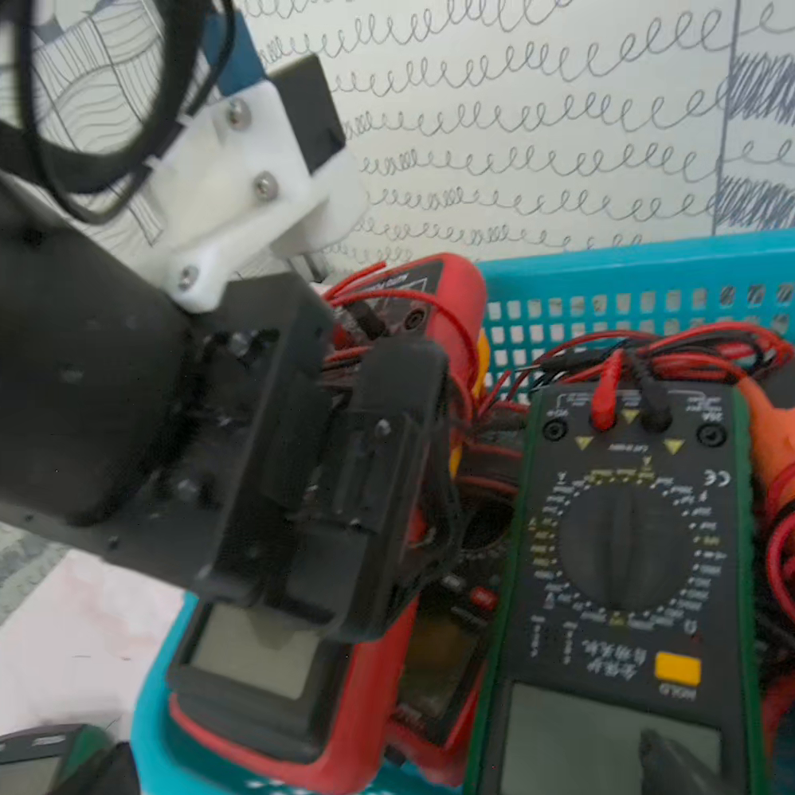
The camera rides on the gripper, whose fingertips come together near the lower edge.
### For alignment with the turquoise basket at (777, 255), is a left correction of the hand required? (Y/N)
N.

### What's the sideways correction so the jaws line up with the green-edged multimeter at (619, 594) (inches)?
From here, 3.2 in to the right.

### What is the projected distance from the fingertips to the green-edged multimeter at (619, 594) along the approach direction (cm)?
Estimated 8.2 cm.

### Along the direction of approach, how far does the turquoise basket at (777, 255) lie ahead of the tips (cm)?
Around 17.3 cm to go.

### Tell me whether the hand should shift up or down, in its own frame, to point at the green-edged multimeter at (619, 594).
It's down.

